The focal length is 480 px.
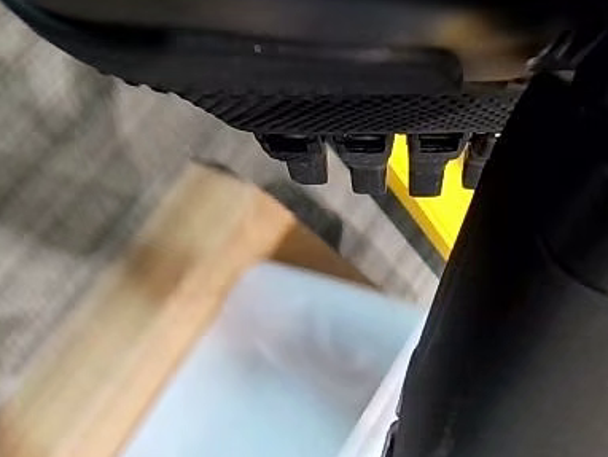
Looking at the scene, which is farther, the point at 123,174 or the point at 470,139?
the point at 123,174

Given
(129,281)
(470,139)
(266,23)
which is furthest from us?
(129,281)

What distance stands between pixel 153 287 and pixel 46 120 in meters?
0.223

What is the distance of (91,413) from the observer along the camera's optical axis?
0.534 meters

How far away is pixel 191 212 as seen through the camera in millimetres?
590

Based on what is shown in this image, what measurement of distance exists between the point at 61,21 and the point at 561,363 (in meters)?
0.073

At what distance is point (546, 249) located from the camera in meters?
0.055

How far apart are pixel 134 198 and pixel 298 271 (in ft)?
0.945

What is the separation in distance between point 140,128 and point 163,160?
0.154ft

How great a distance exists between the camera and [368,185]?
19.5 centimetres

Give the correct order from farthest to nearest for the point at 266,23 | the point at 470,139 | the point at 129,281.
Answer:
1. the point at 129,281
2. the point at 470,139
3. the point at 266,23

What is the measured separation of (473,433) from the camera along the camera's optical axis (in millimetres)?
67

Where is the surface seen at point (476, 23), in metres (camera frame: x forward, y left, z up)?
(0.049, -0.018, 0.022)

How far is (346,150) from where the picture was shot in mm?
160

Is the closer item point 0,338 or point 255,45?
point 255,45

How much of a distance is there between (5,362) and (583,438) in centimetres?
70.9

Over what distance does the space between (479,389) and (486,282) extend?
0.61 inches

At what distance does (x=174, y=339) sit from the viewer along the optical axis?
0.552 meters

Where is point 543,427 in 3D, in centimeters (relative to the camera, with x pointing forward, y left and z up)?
(6.1, -3.3, -2.8)

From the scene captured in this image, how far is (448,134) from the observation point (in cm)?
13.2

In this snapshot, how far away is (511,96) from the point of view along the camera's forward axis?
8.0 centimetres

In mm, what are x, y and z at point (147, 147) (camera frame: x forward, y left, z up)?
(668, 193, 103)

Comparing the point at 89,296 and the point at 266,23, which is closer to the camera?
the point at 266,23
